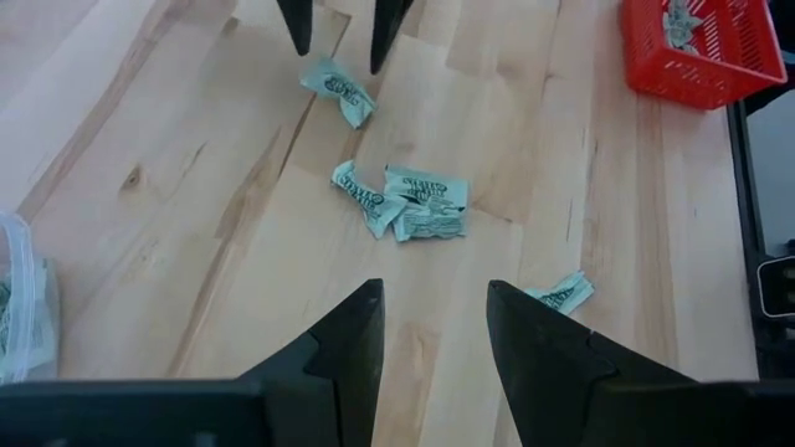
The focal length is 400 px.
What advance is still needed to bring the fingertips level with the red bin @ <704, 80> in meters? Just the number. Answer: 0.266
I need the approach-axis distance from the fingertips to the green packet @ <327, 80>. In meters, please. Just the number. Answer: 0.229
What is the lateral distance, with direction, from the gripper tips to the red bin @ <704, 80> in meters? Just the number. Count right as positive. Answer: 0.248
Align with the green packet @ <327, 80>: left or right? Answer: left
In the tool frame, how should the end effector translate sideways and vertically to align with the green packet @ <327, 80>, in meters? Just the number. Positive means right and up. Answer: [-0.067, 0.056]
